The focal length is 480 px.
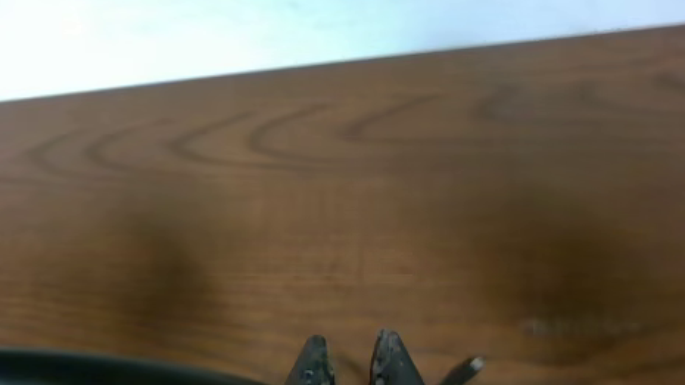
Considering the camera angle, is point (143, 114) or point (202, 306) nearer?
point (202, 306)

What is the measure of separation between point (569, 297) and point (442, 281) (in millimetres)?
96

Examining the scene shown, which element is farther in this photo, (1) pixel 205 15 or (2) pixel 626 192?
(1) pixel 205 15

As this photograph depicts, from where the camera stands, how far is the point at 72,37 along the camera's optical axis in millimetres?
538

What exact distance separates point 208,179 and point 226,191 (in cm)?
2.8

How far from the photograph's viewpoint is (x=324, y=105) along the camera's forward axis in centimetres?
52.1

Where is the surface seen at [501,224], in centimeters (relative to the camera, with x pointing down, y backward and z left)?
(2.8, -40.5, -13.5)

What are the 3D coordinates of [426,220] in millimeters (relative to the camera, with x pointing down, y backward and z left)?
(25, -423, -74)

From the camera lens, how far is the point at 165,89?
0.592 m

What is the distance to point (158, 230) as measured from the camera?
0.478 m

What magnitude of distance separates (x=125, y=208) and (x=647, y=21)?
22.33 inches

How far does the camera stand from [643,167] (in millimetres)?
407

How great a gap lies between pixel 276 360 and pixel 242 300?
0.211 feet

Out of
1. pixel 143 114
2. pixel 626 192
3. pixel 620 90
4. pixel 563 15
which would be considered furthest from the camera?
pixel 143 114

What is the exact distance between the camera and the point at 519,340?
35.3 centimetres

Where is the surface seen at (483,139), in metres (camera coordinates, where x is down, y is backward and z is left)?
(-0.050, -0.456, -0.134)

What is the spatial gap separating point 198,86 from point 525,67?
37.2 cm

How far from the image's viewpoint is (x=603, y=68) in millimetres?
471

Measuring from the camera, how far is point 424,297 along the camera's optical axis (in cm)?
38.6

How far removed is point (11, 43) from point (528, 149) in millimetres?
579

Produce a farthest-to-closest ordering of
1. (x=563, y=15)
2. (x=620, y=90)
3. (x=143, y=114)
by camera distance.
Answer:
1. (x=143, y=114)
2. (x=563, y=15)
3. (x=620, y=90)

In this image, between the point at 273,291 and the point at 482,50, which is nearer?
the point at 273,291

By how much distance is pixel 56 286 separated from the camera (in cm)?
46.8
